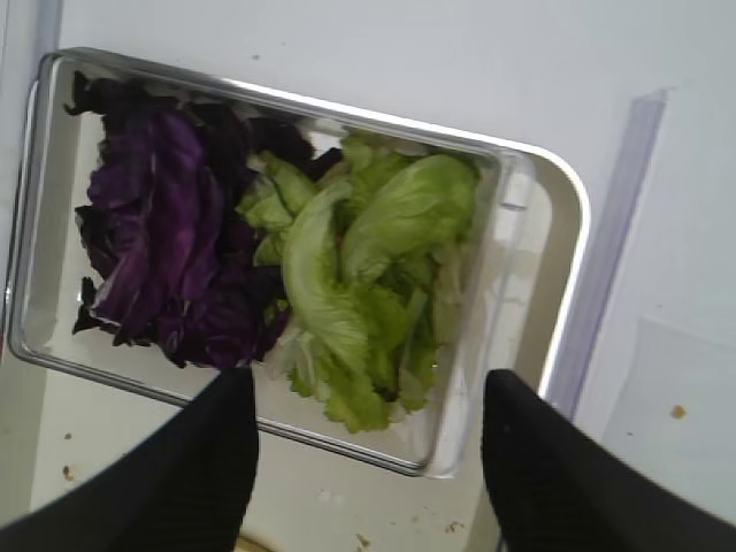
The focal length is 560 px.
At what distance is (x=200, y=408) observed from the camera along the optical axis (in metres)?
0.099

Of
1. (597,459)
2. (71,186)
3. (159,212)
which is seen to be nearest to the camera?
(597,459)

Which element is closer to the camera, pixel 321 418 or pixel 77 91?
pixel 77 91

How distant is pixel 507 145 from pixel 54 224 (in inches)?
8.28

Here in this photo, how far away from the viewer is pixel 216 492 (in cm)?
7.3

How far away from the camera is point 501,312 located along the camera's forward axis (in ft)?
0.868

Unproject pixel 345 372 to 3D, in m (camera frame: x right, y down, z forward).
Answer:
(-0.011, 0.050, 0.248)

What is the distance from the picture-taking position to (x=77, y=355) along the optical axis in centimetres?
29.6

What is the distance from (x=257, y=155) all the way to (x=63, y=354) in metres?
0.156

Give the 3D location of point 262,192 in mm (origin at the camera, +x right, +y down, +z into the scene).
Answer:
(-47, -29, 243)

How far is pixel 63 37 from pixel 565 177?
24.7 centimetres

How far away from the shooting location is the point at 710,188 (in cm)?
24.8

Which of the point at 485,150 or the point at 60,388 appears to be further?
the point at 60,388

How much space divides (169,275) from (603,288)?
196mm

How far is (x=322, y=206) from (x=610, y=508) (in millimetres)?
183

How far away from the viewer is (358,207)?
9.45 inches

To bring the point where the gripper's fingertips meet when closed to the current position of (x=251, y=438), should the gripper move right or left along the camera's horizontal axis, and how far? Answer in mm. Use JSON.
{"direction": "left", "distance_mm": 18}

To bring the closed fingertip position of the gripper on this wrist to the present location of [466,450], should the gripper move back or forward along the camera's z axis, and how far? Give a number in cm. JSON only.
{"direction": "back", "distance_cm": 3.3}

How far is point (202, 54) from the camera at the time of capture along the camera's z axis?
270 mm

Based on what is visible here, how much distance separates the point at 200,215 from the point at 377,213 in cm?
8.2

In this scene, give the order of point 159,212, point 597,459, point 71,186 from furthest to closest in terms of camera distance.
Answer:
1. point 71,186
2. point 159,212
3. point 597,459

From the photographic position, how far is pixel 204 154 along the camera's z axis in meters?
0.249

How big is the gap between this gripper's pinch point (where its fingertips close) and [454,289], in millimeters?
120

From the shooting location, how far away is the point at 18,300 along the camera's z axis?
0.846 ft

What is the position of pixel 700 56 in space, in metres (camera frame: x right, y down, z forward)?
(0.141, -0.086, 0.242)

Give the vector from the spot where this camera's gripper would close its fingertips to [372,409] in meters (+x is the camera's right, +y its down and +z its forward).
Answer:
(0.001, 0.032, 0.122)

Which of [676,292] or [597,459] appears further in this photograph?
[676,292]
